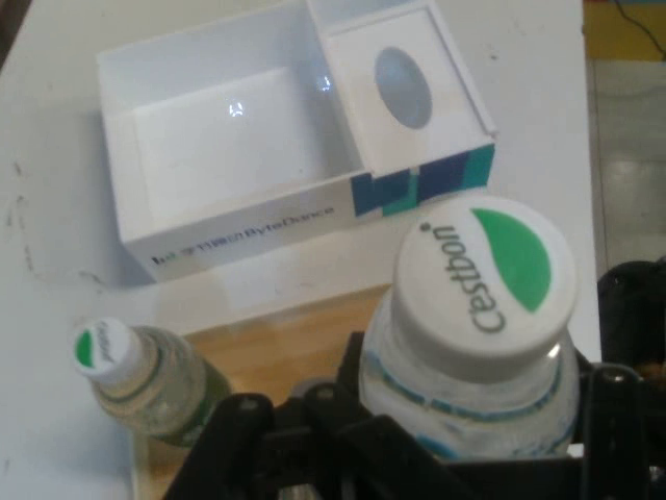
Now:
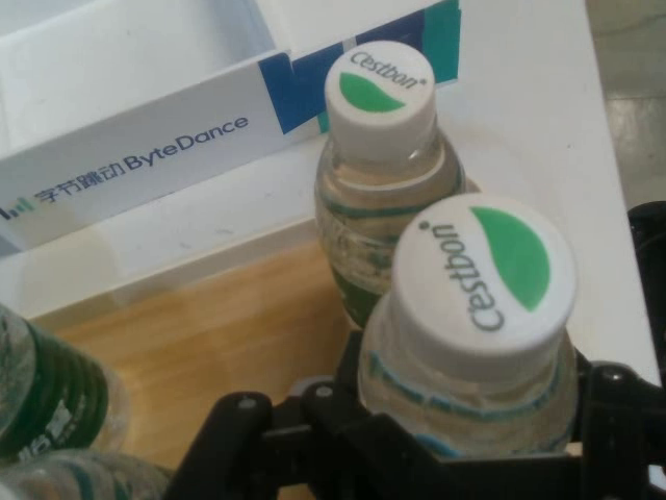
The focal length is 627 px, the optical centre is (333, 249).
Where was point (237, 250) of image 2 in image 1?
[317, 301]
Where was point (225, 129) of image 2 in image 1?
[317, 214]
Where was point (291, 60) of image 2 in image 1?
[374, 178]
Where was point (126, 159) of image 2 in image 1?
[246, 231]
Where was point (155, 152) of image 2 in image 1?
[267, 227]
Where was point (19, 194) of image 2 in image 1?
[170, 249]
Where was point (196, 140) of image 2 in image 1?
[296, 220]
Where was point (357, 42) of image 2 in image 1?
[420, 168]
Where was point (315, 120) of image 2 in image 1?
[380, 209]
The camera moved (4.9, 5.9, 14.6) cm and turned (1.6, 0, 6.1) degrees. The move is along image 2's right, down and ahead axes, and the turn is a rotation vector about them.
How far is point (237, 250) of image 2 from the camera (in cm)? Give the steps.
Same point in image 1: (317, 301)
Lens distortion: small
Without the rotation = (317, 301) rotated by (-1.6, 0, -6.1) degrees = (324, 320)
Disparity in x = 324 - 237 = 87 px
Pixels from centre = 324 - 333 = -9 px
Depth = (focal length * move right - pixels from centre * move ahead) / disparity = (627 * 4.9 - (-9) * 14.6) / 87 = (3072.3 - (-131.4)) / 87 = 3203.7 / 87 = 36.8 cm
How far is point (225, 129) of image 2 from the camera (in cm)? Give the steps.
Same point in image 1: (317, 214)
Lens distortion: small
Without the rotation = (317, 214) rotated by (-1.6, 0, -6.1) degrees = (314, 233)
Disparity in y = 233 - 129 = 104 px
Pixels from centre = 233 - 249 = -16 px
Depth = (focal length * move down - pixels from centre * move ahead) / disparity = (627 * 5.9 - (-16) * 14.6) / 104 = (3699.3 - (-233.6)) / 104 = 3932.9 / 104 = 37.8 cm
